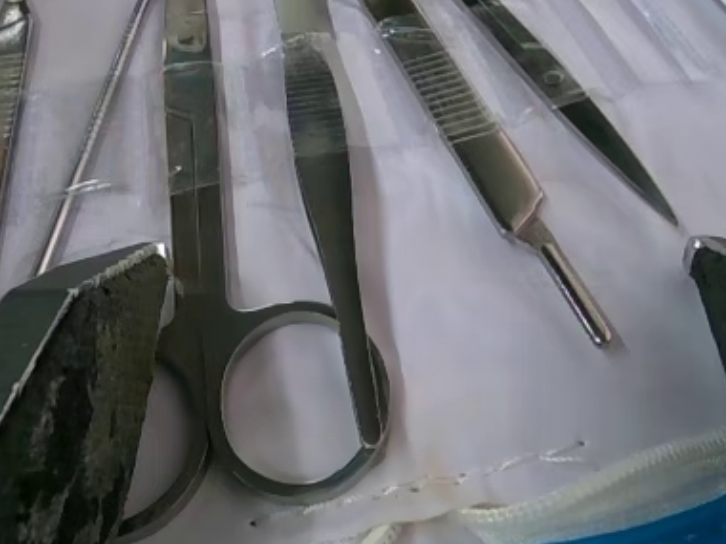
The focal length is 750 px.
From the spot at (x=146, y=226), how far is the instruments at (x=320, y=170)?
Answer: 1.1 in
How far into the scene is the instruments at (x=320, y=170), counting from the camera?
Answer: 4.6 in
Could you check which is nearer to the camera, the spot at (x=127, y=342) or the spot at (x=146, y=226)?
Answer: the spot at (x=127, y=342)
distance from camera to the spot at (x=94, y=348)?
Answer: 3.2 in
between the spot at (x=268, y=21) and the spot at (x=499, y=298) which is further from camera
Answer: the spot at (x=268, y=21)
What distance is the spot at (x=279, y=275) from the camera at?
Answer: 4.2 in
